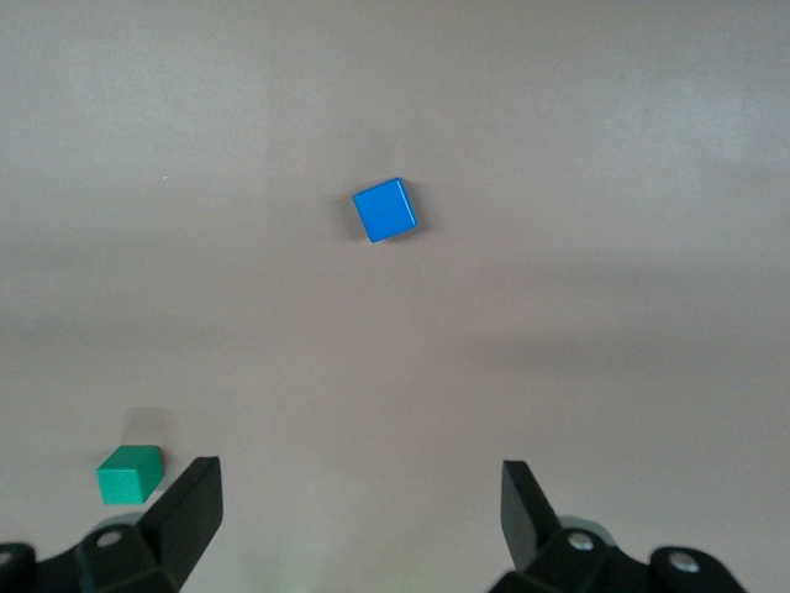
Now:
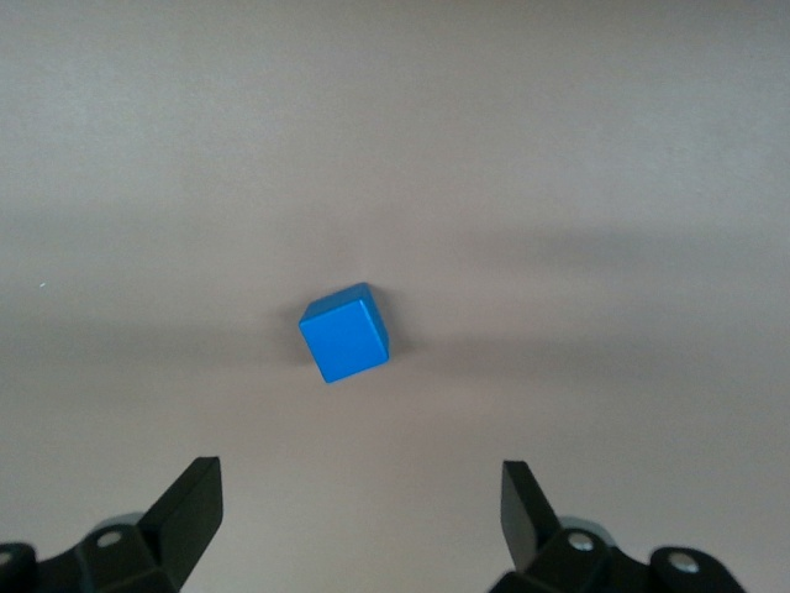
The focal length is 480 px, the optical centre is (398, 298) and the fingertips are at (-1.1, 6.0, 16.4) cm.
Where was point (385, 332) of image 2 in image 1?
[413, 211]
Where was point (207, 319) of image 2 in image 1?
[282, 203]
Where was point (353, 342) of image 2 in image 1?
[391, 211]
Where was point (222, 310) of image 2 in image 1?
[293, 197]
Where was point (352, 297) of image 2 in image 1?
[391, 180]
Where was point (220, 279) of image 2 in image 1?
[292, 173]
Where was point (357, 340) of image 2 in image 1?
[394, 210]
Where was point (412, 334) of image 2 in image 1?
[434, 220]
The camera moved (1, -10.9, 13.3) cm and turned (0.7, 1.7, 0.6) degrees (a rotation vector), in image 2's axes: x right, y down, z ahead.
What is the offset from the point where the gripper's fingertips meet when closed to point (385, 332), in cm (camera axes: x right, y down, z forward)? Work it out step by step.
Same point in image 1: (413, 211)
Lens distortion: small
Corrected for the turn = (413, 211) rotated by (-0.7, -1.7, -0.6) degrees = (398, 217)
Parallax in y = 217 - 332 = -115 px
Pixels from centre = 217 - 298 = -81 px
Depth = (focal length · move down - pixels from centre · move ahead) / parallax = (480 · (-10.9) - (-81) · 13.3) / (-115) = (-5232 - (-1077.3)) / (-115) = -4154.7 / (-115) = 36.1 cm
Right of the camera = (x - centre x) · depth / focal length = (385 - 398) · 36.1 / 480 = -1.0 cm
Down from the camera = (y - centre y) · depth / focal length = (332 - 298) · 36.1 / 480 = 2.6 cm
From the fingertips = (right, down, depth) - fingertips = (-1.0, 2.6, 36.1) - (-1.1, 6.0, 16.4) = (0.1, -3.4, 19.7) cm
Is that point where the fingertips would close? no
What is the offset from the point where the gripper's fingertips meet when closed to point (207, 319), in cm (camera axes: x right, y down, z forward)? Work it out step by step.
Same point in image 1: (282, 203)
Lens distortion: small
Corrected for the turn = (282, 203) rotated by (-0.7, -1.7, -0.6) degrees = (266, 210)
Parallax in y = 210 - 319 = -109 px
Pixels from centre = 210 - 298 = -88 px
Depth = (focal length · move down - pixels from centre · move ahead) / parallax = (480 · (-10.9) - (-88) · 13.3) / (-109) = (-5232 - (-1170.4)) / (-109) = -4061.6 / (-109) = 37.3 cm
Right of the camera = (x - centre x) · depth / focal length = (207 - 398) · 37.3 / 480 = -14.8 cm
Down from the camera = (y - centre y) · depth / focal length = (319 - 298) · 37.3 / 480 = 1.6 cm
From the fingertips = (right, down, depth) - fingertips = (-14.8, 1.6, 37.3) - (-1.1, 6.0, 16.4) = (-13.7, -4.4, 20.9) cm
Is that point where the fingertips would close? no
